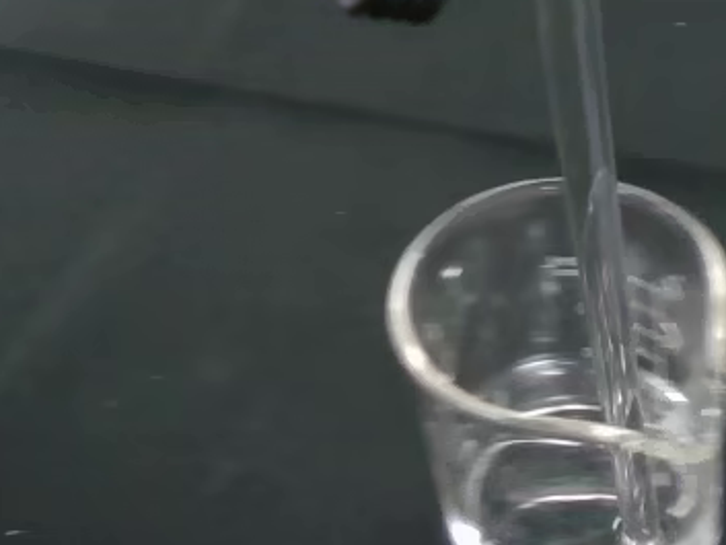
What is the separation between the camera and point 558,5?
18.55 inches

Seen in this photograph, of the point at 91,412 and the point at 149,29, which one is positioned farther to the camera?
the point at 149,29

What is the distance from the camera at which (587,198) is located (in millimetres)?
280

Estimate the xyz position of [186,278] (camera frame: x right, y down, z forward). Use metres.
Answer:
(-0.059, 0.002, 0.414)

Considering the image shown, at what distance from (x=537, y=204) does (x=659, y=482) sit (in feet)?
0.217

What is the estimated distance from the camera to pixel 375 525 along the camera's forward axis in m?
0.341

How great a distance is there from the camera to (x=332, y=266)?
0.407 m

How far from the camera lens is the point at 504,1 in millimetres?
484

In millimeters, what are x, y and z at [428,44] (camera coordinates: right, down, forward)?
(25, -86, 474)

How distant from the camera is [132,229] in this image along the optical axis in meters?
0.434

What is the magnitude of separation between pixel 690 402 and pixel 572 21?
24.6 centimetres

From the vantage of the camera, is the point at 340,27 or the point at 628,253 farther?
the point at 340,27

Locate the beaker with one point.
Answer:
[572,412]

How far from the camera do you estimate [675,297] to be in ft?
0.919

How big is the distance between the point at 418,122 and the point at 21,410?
0.553 ft

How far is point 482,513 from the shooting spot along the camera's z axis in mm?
289

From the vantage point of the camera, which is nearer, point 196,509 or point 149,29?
point 196,509

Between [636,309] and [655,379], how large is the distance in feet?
0.079

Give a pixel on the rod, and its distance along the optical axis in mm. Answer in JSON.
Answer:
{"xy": [593, 237], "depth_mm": 286}
